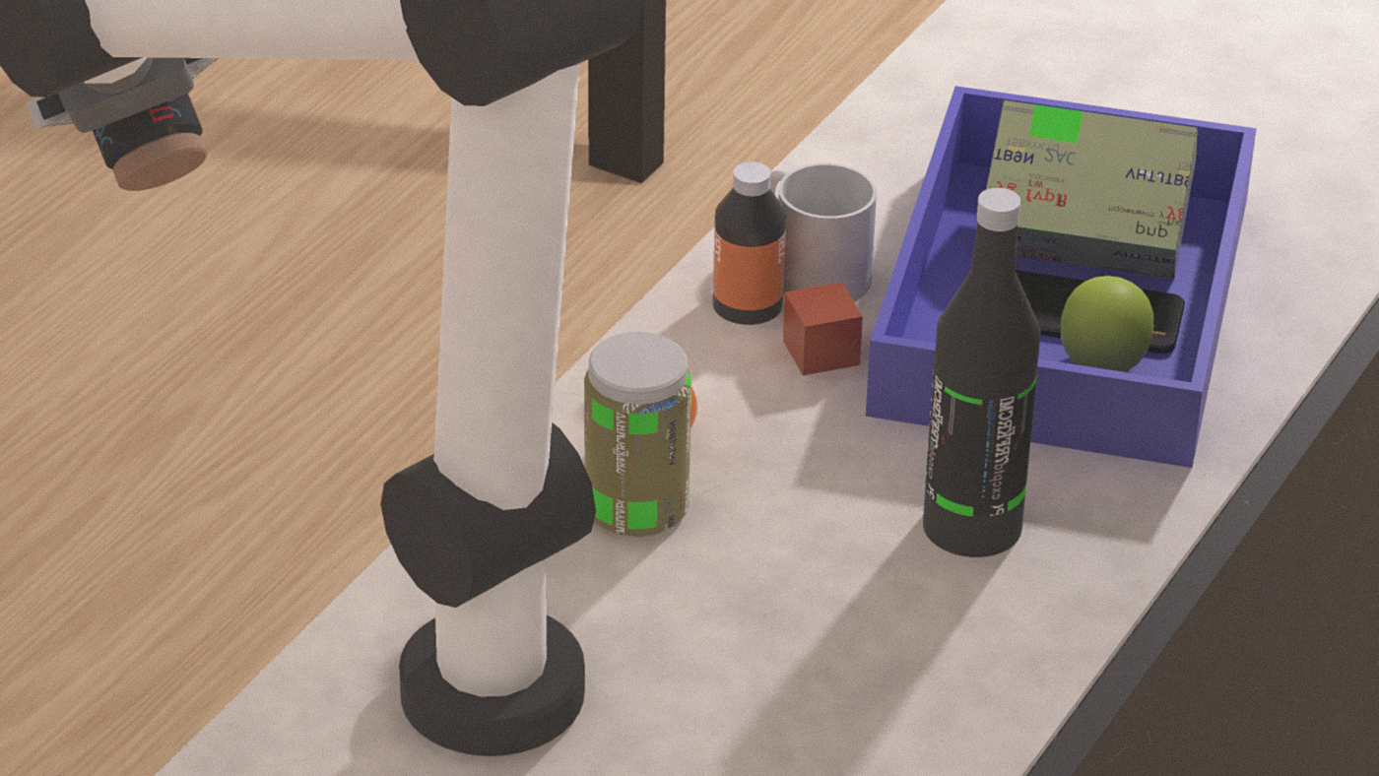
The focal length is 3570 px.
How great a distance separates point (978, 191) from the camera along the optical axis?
3.081 metres

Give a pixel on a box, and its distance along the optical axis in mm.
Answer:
(1095,186), 2953 mm

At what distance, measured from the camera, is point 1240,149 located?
304.1cm

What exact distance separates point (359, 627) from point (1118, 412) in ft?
2.017

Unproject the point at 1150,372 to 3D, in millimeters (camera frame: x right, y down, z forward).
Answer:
(372, -12, 2879)

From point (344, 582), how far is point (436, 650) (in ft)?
4.541

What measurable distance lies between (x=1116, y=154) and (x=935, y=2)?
6.417 feet

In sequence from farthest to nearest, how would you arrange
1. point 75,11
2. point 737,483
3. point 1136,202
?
point 1136,202 → point 737,483 → point 75,11

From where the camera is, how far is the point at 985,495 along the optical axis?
104.75 inches

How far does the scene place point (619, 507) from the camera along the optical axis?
8.820 feet

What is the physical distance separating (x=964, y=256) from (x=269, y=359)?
4.660ft

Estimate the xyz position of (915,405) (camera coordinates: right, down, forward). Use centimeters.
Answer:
(17.8, 1.4, 281.5)

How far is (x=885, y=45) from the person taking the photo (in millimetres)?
4798

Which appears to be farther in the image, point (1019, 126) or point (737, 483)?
point (1019, 126)

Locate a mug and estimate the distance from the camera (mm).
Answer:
[827, 226], 2899 mm

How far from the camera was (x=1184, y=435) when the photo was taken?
277.1cm

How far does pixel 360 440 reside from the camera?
4102 millimetres

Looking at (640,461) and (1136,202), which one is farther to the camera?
(1136,202)

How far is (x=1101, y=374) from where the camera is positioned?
2757 millimetres
